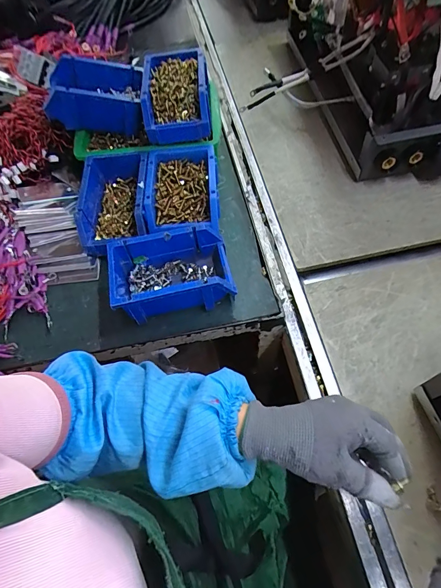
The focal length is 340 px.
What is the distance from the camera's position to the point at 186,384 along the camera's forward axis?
336 mm

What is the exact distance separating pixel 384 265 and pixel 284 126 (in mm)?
367

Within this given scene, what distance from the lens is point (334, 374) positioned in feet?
1.517

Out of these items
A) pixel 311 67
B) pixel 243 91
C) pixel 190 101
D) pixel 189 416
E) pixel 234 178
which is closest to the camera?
pixel 189 416

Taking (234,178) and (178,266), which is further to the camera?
(234,178)

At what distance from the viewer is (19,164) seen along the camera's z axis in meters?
0.572

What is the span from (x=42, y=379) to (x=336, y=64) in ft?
2.452

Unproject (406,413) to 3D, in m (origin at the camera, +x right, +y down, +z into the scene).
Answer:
(0.231, 0.148, 0.429)

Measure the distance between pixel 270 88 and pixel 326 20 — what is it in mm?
181

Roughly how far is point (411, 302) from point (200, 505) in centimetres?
40.5

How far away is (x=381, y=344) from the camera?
475 millimetres

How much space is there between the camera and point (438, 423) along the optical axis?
0.408 m

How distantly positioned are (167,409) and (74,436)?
0.270 feet

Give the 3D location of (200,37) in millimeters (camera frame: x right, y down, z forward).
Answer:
(-55, -727, 976)

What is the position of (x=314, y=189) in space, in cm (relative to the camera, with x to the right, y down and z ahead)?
(17.1, -18.9, 62.6)

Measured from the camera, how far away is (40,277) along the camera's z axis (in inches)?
20.71

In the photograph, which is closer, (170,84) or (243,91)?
(170,84)

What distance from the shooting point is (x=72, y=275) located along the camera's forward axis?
53.7 cm

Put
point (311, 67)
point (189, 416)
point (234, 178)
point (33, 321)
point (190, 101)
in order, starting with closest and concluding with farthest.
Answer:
point (189, 416) → point (33, 321) → point (190, 101) → point (234, 178) → point (311, 67)

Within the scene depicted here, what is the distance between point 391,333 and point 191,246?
31.0 cm

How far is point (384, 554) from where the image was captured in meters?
0.368

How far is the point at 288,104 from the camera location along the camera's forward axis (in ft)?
2.318

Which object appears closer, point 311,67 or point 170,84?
point 170,84
